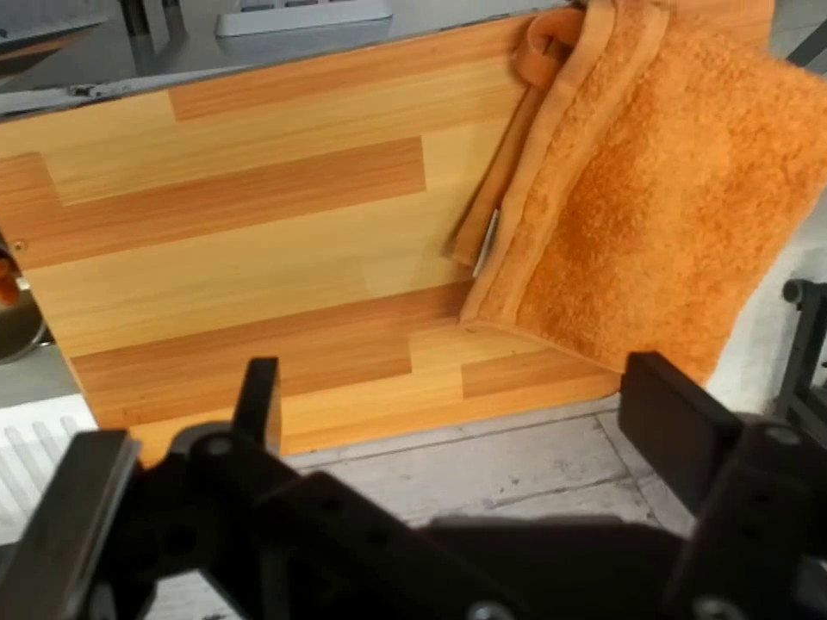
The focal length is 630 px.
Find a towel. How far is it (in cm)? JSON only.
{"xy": [689, 139], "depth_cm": 31.1}
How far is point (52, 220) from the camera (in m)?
0.32
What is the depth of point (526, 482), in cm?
37.1
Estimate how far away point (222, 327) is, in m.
0.36
